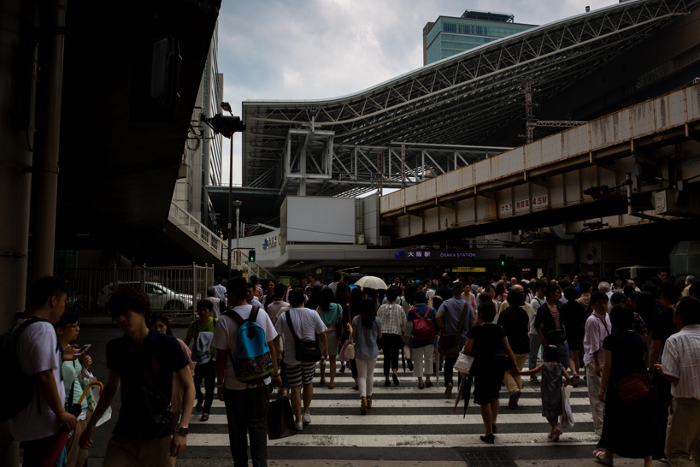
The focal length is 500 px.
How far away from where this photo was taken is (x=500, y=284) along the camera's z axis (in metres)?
12.6

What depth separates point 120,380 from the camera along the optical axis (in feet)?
11.1

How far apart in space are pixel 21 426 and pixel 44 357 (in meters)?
0.48

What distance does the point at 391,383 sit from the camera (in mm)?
9702

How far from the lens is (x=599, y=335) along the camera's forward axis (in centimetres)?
615

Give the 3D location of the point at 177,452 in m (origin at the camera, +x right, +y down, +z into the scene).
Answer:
(-1.10, 1.40, 3.25)

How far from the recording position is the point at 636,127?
56.8 feet

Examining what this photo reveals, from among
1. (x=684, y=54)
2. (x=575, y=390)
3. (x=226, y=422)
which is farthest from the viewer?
(x=684, y=54)

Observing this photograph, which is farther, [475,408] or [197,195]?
[197,195]

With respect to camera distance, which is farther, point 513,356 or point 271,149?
point 271,149

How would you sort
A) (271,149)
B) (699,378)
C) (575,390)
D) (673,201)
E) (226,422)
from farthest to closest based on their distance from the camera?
(271,149) → (673,201) → (575,390) → (226,422) → (699,378)

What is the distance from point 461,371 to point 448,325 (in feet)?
6.66

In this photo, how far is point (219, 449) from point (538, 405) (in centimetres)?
487

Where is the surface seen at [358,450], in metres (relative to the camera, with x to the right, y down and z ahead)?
(0.11, 2.58, 6.00)

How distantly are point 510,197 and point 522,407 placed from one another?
18561mm

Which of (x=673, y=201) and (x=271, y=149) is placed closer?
(x=673, y=201)

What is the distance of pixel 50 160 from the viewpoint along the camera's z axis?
5.01m

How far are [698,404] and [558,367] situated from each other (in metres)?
2.06

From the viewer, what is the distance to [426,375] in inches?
372

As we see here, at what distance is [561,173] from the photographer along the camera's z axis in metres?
21.3

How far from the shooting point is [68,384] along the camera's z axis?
13.6ft

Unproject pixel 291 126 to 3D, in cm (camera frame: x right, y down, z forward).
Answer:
(-636, -1167, 5509)

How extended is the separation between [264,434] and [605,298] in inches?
177
